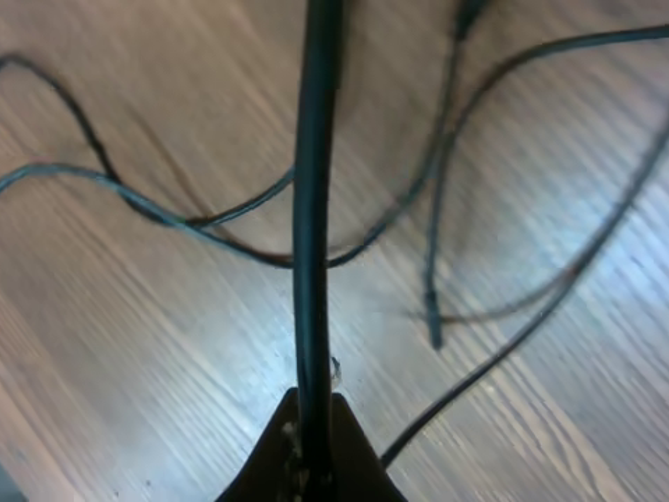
**Which is nearer to the camera, would you say: the surface at [41, 158] or the surface at [216, 57]?**
The surface at [216, 57]

